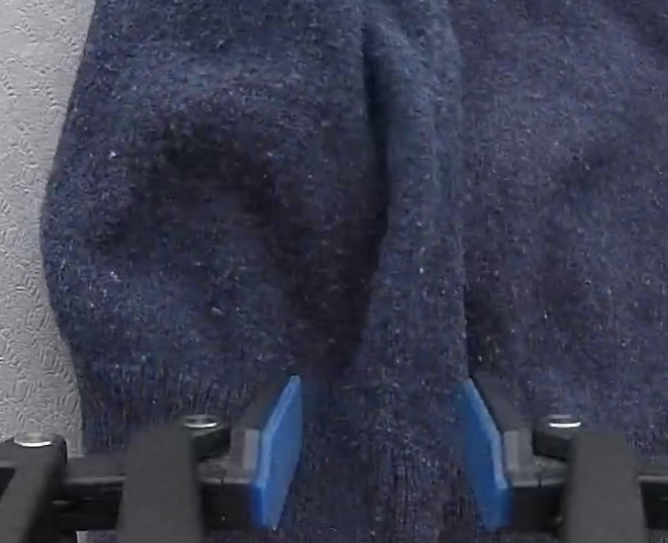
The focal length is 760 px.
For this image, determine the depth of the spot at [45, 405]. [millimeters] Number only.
182
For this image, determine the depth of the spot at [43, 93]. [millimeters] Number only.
203
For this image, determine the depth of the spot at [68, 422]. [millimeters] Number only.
182
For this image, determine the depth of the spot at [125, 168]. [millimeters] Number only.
161
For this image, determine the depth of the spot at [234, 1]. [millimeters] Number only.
166
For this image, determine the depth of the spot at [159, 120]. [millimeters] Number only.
160
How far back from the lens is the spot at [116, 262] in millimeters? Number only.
161
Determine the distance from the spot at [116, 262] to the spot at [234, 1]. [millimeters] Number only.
65
